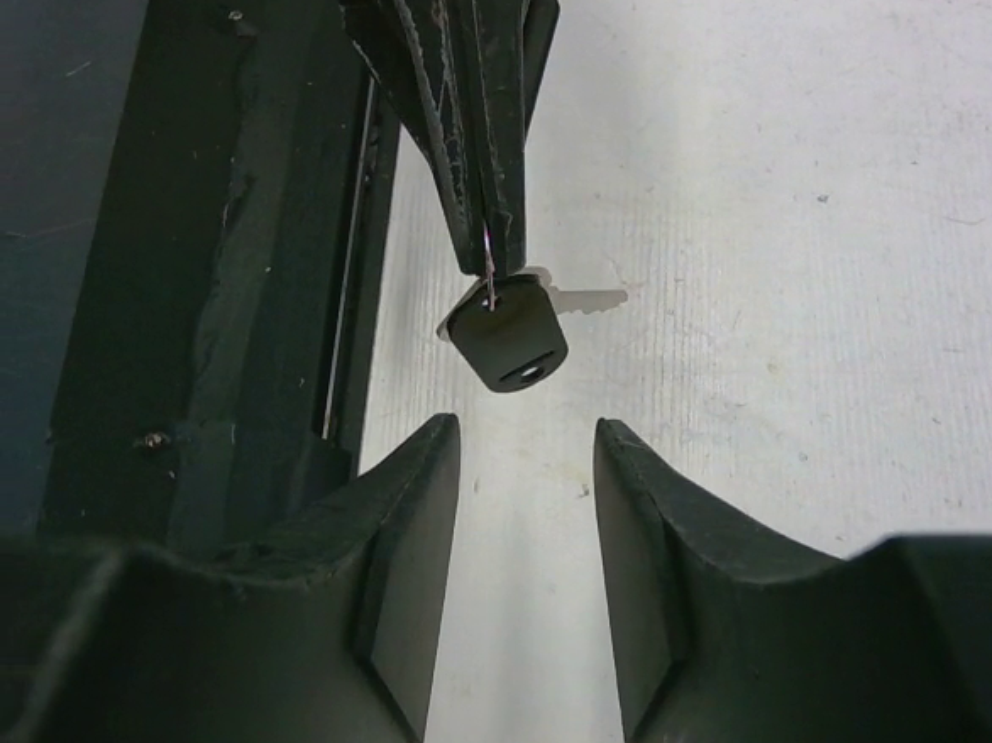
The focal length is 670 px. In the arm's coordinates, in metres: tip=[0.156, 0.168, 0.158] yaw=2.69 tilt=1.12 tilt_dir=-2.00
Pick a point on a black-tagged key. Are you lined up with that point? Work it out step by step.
Black-tagged key: at (513, 346)
Where the gripper would land if lowered straight down: (545, 484)
Error right in the image ≈ -0.002 m
Error up in the image ≈ 0.016 m
Image right, in the arm's axes = (cos(yaw), sin(yaw)) = (cos(2.69), sin(2.69)) = (-0.900, 0.436)
Image up, in the arm's axes = (-sin(yaw), cos(yaw)) = (-0.436, -0.900)
Move = error right × image right + error up × image up = -0.002 × (-0.900, 0.436) + 0.016 × (-0.436, -0.900) = (-0.005, -0.015) m
New position = tip + move = (0.156, 0.168) + (-0.005, -0.015) = (0.151, 0.153) m
Length of the move = √((-0.005)² + (-0.015)²) = 0.016 m
Lined up (within 0.02 m)? 0.016 < 0.02, so yes
